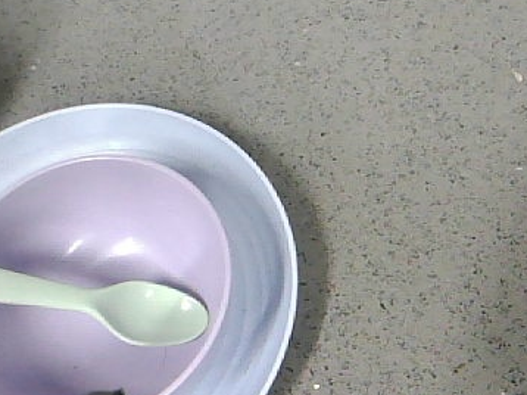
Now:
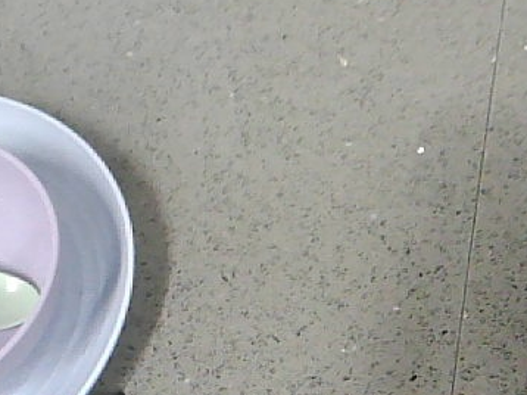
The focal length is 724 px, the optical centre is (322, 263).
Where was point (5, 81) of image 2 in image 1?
[178, 90]
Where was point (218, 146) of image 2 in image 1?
[382, 165]
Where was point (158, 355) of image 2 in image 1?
[315, 380]
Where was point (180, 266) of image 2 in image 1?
[338, 289]
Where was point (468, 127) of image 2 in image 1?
out of view
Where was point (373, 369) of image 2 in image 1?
out of view
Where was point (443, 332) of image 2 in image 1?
out of view
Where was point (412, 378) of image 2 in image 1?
out of view
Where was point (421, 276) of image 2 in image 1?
out of view
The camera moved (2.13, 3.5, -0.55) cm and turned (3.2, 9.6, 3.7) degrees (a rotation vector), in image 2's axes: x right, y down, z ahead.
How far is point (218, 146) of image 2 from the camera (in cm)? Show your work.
In image 1: (382, 165)
Lens distortion: small
Without the rotation = (382, 165) rotated by (-3.2, -9.6, -3.7) degrees = (255, 206)
Parallax in y = 206 - 146 = 60 px
Pixels from centre = 206 - 263 = -57 px
Depth = (focal length * move down - pixels from centre * move ahead) / parallax = (724 * 3.5 - (-57) * (-0.55)) / 60 = (2534 - 31.35) / 60 = 2502.65 / 60 = 41.7 cm
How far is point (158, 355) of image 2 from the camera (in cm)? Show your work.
In image 1: (315, 380)
Lens distortion: small
Without the rotation = (315, 380) rotated by (-3.2, -9.6, -3.7) degrees = (201, 428)
Parallax in y = 428 - 355 = 73 px
Pixels from centre = 428 - 263 = 165 px
Depth = (focal length * move down - pixels from centre * move ahead) / parallax = (724 * 3.5 - 165 * (-0.55)) / 73 = (2534 - (-90.75)) / 73 = 2624.75 / 73 = 36.0 cm
